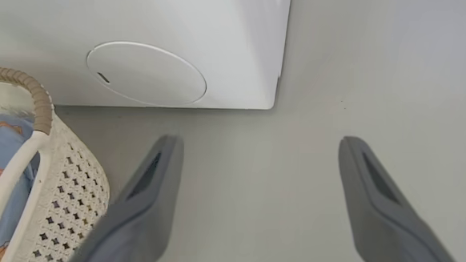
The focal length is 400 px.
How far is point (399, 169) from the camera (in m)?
0.320
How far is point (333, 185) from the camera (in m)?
0.326
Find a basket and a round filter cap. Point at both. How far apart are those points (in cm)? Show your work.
Basket: pixel (72, 171), depth ~ 31.6 cm
Round filter cap: pixel (146, 73), depth ~ 34.0 cm
Difference in the image plane ~ 9.5 cm
Depth difference = 34.0 - 31.6 = 2.4 cm
Distance = sqrt(difference in the image plane**2 + depth difference**2) = sqrt(9.5**2 + 2.4**2) = 9.8 cm
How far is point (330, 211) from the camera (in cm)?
31.5
